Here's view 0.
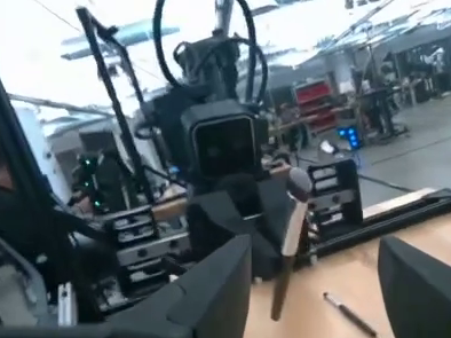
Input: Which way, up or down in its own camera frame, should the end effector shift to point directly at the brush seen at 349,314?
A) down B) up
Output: A
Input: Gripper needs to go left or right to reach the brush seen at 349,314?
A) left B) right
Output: B
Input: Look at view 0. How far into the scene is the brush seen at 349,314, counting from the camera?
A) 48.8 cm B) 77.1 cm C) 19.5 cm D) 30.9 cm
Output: A
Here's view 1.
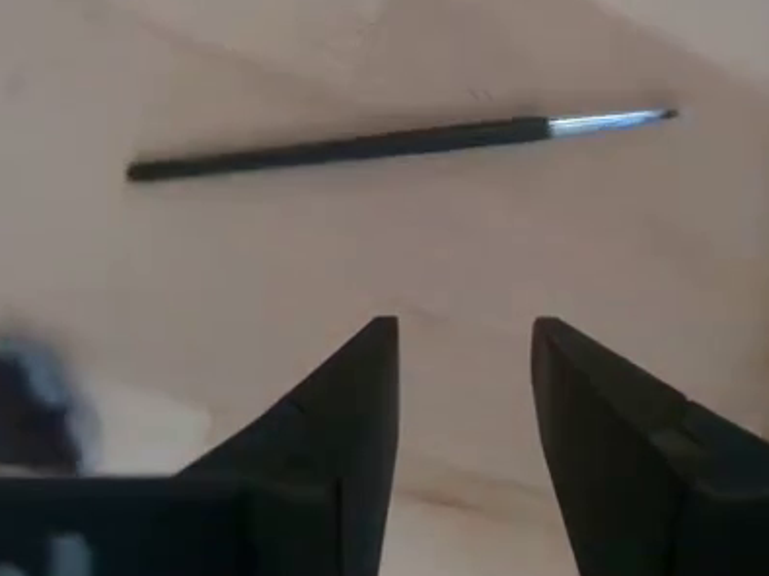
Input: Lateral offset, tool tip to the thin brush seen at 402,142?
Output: left by 1.4 cm
